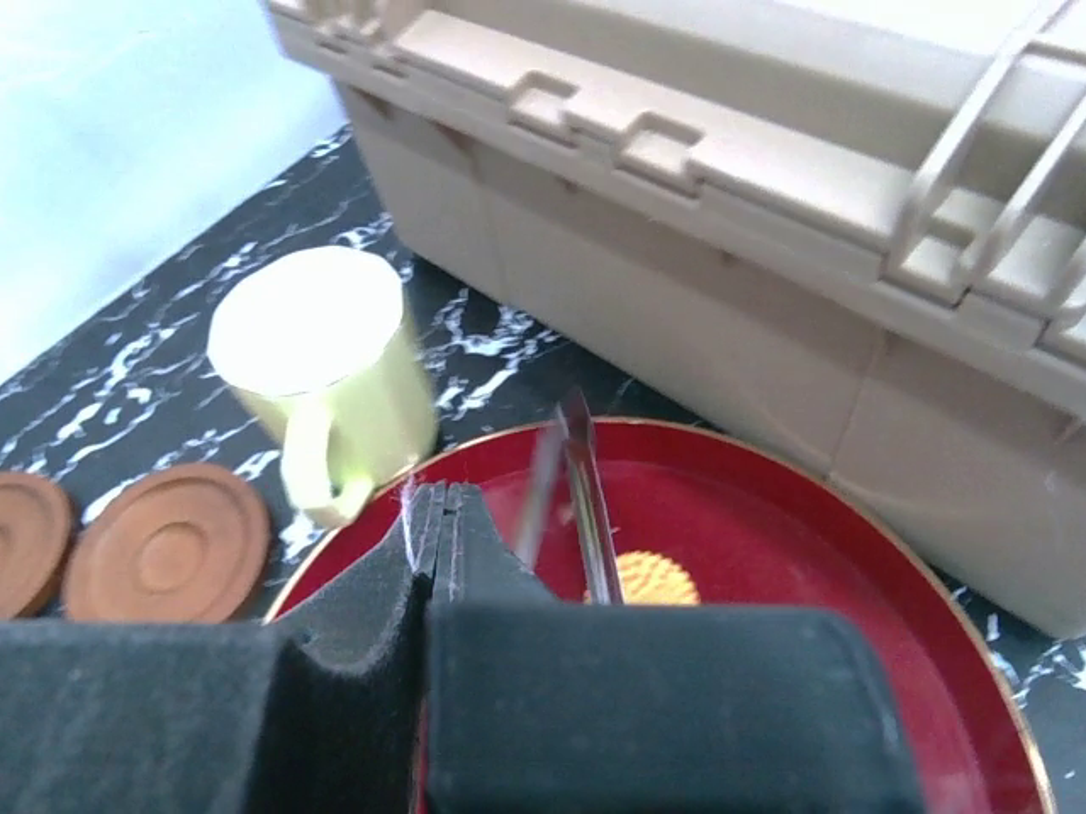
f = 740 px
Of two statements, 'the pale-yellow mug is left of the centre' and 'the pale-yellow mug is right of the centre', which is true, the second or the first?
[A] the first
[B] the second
A
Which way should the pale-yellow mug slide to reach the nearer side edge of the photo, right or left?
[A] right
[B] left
B
